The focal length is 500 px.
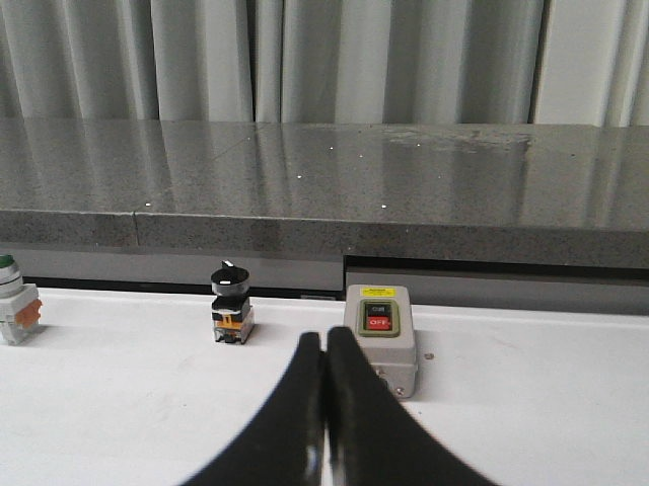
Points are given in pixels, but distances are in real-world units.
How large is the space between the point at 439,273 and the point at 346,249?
0.10m

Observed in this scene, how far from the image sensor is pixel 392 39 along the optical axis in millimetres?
1042

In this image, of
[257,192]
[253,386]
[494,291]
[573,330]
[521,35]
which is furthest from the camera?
[521,35]

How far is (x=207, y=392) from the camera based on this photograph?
0.41 m

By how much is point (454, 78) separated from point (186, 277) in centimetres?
75.7

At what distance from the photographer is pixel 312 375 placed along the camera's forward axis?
0.294ft

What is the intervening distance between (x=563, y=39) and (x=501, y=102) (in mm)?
161

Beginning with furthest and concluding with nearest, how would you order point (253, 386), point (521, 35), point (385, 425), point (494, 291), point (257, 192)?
point (521, 35), point (257, 192), point (494, 291), point (253, 386), point (385, 425)

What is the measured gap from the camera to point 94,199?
0.57 metres

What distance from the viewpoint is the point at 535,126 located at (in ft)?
3.44

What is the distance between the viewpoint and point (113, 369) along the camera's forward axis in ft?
1.43

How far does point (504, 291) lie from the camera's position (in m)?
0.53

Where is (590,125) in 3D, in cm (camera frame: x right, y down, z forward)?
(55.9, -22.1, 104.6)

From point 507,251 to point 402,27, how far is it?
0.71m

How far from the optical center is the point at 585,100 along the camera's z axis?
3.394 ft

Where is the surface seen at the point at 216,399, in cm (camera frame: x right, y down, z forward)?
(-8.4, 13.5, 40.1)

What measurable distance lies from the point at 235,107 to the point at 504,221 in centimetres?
75.8

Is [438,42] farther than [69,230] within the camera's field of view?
Yes

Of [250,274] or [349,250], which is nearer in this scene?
[349,250]

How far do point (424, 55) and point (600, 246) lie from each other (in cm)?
72.1

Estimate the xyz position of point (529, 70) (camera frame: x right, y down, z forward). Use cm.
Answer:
(43.0, -33.2, 103.9)

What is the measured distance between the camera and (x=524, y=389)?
0.41 metres

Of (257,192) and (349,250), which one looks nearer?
(349,250)
